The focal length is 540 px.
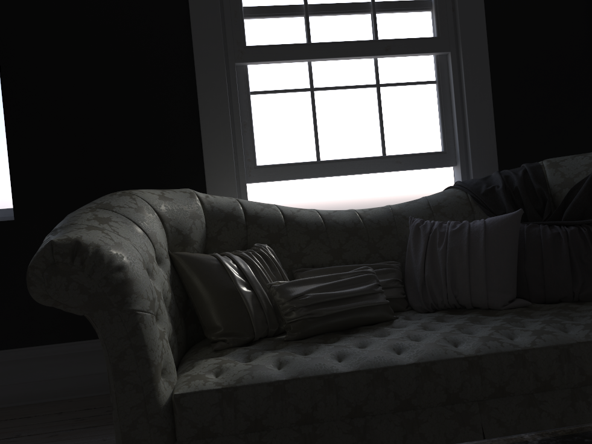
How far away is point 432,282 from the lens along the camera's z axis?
2451 mm

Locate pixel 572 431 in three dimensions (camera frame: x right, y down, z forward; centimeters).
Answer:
(42, 32, 81)

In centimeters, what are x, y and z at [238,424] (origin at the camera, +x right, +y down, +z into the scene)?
(-18, 64, 169)

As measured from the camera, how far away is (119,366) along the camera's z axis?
1.62 meters

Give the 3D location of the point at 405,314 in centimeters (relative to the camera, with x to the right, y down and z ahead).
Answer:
(50, 42, 243)

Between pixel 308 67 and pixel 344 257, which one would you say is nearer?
pixel 344 257

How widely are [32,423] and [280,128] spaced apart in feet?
7.03

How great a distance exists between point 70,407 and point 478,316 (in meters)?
2.26

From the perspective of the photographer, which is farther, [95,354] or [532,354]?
[95,354]

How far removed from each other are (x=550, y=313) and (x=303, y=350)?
3.37ft

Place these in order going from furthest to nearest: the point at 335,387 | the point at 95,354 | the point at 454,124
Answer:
the point at 454,124
the point at 95,354
the point at 335,387

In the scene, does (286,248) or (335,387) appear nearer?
(335,387)

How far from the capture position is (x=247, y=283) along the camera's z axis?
224 cm

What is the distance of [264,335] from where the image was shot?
2.18 meters

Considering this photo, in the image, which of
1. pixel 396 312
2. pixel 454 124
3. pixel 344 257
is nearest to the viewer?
pixel 396 312

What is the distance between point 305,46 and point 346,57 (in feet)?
0.86

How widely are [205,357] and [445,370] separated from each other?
876mm

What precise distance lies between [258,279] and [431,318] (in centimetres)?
76

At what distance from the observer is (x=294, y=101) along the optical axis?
3.35 metres

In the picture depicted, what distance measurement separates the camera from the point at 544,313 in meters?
2.19

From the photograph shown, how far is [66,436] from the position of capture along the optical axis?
2.55 m

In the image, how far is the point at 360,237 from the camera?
2.73 meters

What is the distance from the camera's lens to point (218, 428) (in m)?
1.68
